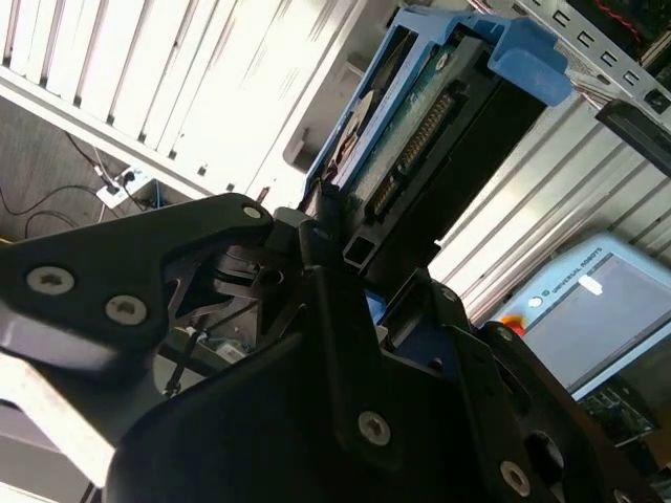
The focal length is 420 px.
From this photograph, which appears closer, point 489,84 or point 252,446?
point 252,446

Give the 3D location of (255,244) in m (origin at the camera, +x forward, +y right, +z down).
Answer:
(0.107, -0.020, -0.001)

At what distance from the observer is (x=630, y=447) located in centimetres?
193.6

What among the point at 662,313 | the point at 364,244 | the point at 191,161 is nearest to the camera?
the point at 364,244

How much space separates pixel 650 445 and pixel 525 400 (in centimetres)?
242.2

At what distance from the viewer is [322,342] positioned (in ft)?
0.254

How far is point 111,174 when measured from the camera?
4.719ft

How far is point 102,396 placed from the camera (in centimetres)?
6.4

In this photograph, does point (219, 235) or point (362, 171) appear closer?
point (219, 235)

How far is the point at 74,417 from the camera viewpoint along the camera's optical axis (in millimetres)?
61

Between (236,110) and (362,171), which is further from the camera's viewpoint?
(236,110)

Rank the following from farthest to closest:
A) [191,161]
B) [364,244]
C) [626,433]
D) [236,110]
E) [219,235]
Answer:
[626,433]
[191,161]
[236,110]
[364,244]
[219,235]

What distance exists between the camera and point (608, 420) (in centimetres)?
184.5

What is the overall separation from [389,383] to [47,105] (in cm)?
57.3

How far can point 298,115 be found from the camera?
479mm

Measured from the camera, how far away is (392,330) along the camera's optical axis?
5.00 inches

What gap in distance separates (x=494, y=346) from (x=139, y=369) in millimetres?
91

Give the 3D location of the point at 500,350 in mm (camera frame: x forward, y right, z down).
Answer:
(114, 46, 28)

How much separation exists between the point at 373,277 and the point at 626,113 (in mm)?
302

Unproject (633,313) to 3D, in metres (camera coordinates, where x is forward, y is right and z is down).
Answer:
(0.567, 0.414, 0.089)

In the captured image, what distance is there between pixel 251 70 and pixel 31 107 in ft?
0.885

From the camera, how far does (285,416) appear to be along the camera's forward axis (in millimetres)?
68
